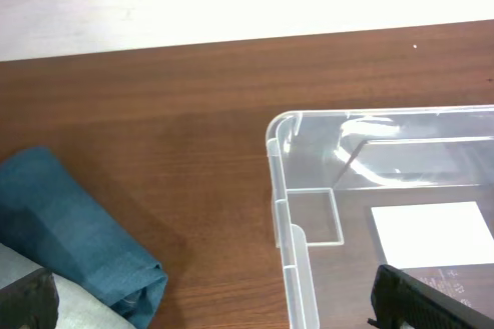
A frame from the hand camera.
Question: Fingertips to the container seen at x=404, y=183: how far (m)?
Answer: 0.374m

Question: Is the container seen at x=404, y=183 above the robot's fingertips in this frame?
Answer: yes

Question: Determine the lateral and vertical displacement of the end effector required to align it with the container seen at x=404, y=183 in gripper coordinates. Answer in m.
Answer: right 0.226m and down 0.115m

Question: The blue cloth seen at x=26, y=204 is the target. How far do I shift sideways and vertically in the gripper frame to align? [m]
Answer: left 0.205m and down 0.114m

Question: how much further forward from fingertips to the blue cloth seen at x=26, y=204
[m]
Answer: 0.224m

